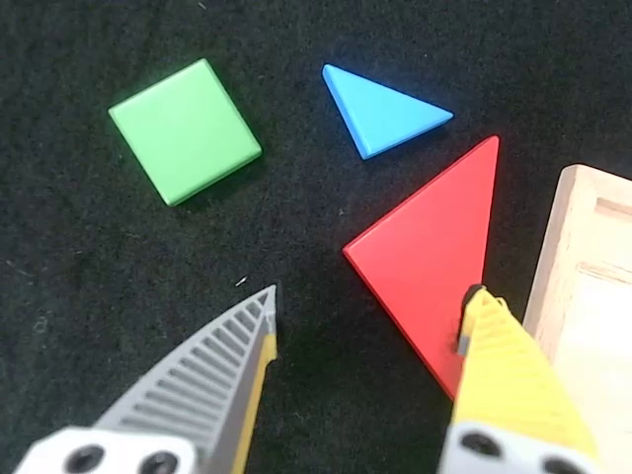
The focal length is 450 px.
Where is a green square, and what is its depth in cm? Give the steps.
Position in the image: (185, 131)
Opposite edges: (157, 84), (214, 180)
Size in pixels = sqrt((214 - 157)^2 + (180 - 84)^2) = 112 px
True size ≈ 3.5 cm
Depth = focal length * true size / size in pixels = 450 * 3.5 / 112 = 14.1 cm
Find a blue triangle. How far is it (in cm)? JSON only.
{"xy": [384, 111], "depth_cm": 15.2}
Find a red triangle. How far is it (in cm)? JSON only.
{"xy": [434, 248], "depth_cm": 15.0}
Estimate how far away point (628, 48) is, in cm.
17.2
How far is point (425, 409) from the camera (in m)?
0.158
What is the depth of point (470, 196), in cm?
15.3
